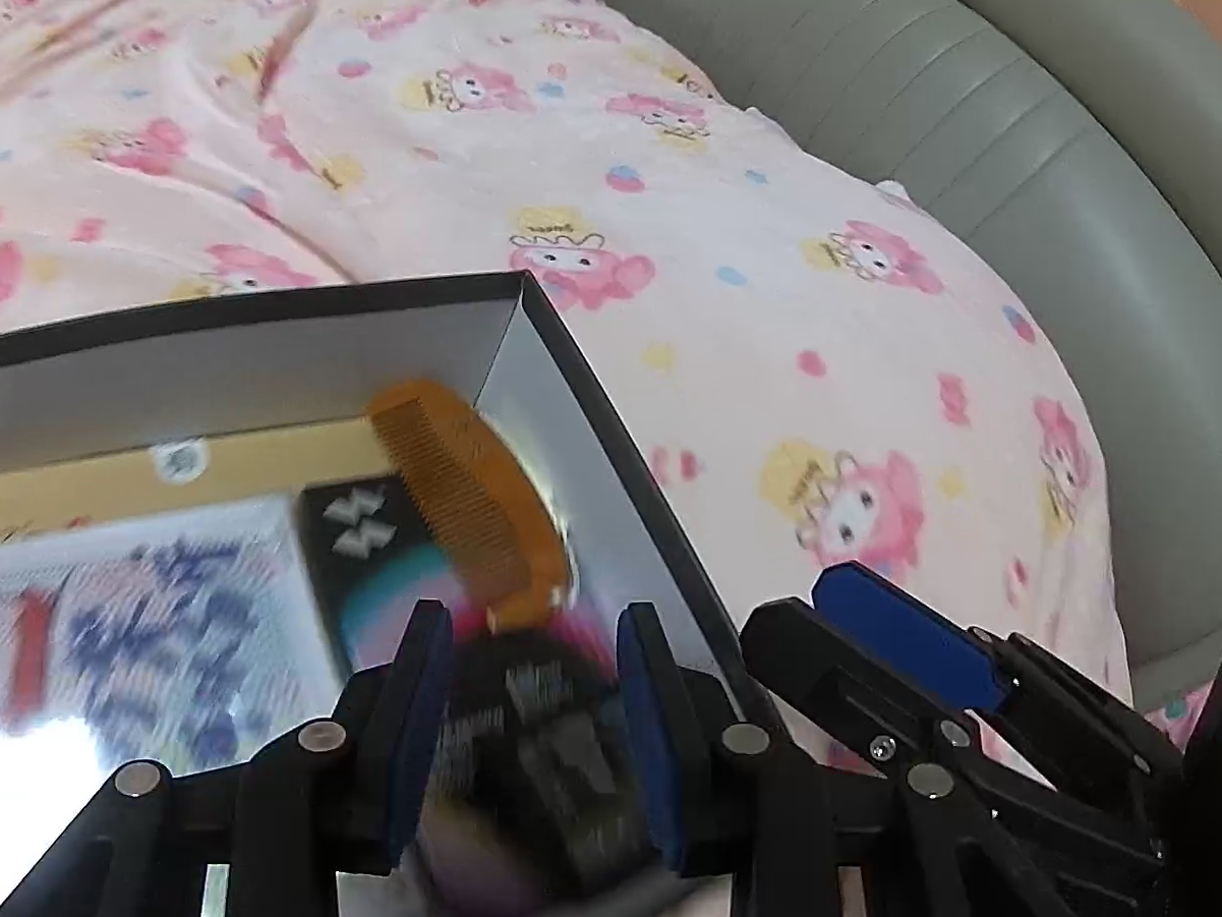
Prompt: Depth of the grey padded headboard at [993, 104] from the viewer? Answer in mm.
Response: 407 mm

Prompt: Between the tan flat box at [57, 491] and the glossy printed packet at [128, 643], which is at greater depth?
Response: The tan flat box

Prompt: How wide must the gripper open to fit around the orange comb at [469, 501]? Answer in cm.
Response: 4.9 cm

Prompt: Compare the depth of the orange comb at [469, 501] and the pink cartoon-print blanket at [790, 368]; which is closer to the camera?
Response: The orange comb

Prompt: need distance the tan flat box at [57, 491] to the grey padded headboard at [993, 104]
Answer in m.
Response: 0.776 m

